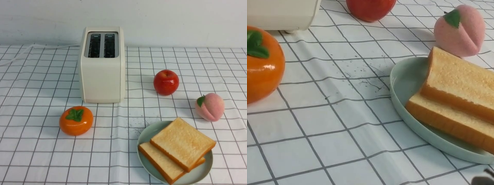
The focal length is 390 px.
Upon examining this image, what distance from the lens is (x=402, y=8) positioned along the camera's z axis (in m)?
0.722

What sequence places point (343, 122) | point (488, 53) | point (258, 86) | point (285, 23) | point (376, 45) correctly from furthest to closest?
1. point (488, 53)
2. point (376, 45)
3. point (285, 23)
4. point (343, 122)
5. point (258, 86)

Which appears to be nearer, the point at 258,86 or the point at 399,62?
the point at 258,86

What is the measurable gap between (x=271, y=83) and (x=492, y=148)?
0.782ft

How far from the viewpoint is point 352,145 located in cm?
38.0

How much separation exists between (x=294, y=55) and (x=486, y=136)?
0.240 meters

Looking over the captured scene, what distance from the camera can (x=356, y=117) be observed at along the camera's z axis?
413 mm

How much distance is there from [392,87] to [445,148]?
0.345ft

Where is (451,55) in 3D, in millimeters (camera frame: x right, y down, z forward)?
(110, -50, 539)

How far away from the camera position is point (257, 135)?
0.343m

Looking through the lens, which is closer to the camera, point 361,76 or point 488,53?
point 361,76

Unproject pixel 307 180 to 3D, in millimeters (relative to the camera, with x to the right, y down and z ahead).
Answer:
(-53, 75, 324)

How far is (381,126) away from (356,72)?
100 mm

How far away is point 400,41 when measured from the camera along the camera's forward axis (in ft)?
1.995

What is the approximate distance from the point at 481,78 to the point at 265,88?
0.288 m

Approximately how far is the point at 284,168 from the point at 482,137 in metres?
0.213

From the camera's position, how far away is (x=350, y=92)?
44.8 centimetres

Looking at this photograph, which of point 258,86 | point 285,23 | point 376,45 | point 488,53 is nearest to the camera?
point 258,86

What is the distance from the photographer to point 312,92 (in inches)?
16.69

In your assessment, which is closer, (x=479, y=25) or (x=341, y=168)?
(x=341, y=168)

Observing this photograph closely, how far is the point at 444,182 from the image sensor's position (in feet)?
1.267

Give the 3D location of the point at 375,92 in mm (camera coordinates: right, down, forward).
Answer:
(6, 0, 470)

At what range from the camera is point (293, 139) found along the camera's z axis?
35.6cm
